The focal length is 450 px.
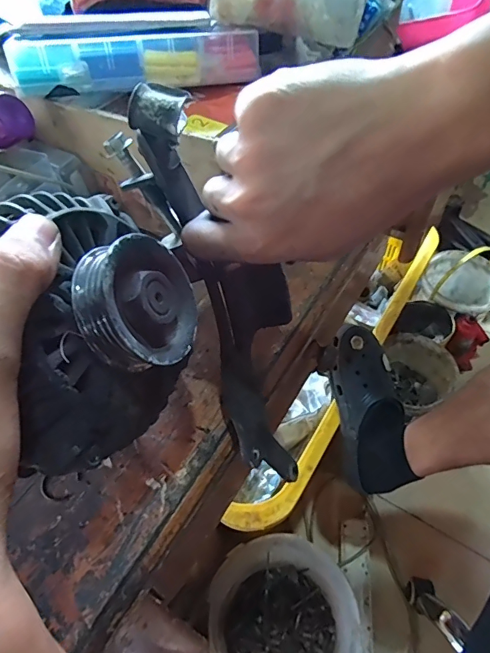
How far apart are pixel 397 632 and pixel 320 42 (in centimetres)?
99.3

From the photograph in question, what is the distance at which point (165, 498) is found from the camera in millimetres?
253

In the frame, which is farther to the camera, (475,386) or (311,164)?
(475,386)

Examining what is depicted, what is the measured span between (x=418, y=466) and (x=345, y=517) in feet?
1.48

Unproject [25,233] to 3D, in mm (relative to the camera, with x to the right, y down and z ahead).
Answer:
(-78, -33, 160)

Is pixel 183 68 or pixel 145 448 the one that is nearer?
pixel 145 448

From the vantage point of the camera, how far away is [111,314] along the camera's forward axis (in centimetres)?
16.8

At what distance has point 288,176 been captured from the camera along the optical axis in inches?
7.22

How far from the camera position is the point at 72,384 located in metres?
0.17

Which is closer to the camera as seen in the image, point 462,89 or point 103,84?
point 462,89

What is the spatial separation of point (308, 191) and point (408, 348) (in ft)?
3.43

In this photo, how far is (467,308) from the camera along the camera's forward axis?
1.15 m

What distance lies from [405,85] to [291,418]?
2.272 feet

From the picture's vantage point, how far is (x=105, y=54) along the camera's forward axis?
0.34 m

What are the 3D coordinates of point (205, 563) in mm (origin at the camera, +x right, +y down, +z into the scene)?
(-66, 393, 744)

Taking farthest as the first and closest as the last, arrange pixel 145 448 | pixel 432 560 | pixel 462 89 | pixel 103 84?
pixel 432 560
pixel 103 84
pixel 145 448
pixel 462 89

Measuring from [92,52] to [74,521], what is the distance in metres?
0.33

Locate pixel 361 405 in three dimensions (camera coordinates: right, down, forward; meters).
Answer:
(0.184, 0.125, 0.702)

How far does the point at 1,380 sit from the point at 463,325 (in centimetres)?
119.2

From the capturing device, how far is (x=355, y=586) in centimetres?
88.0

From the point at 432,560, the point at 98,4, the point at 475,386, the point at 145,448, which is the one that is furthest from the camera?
the point at 432,560

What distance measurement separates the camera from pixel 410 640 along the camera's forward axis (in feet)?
2.83

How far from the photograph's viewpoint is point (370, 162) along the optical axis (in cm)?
18.2
